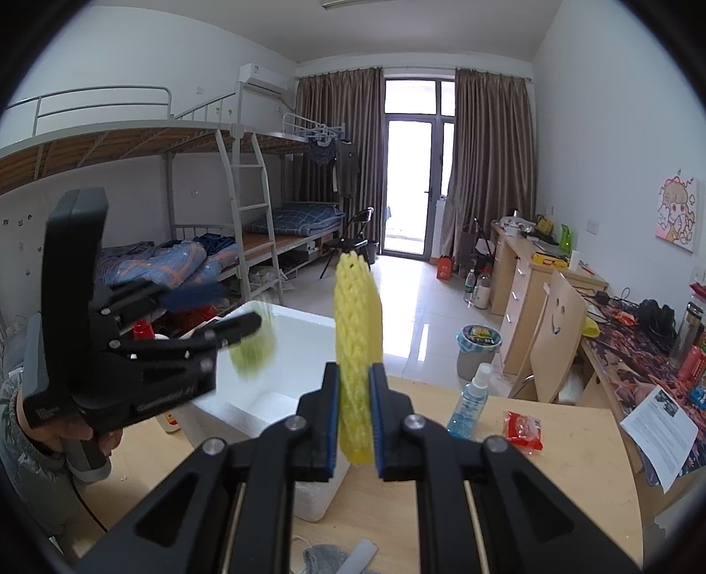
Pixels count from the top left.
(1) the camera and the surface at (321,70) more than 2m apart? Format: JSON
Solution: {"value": true}
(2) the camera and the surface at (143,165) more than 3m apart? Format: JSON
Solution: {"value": false}
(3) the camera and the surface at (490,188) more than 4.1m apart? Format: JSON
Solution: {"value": false}
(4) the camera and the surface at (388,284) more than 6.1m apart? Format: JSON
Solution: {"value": false}
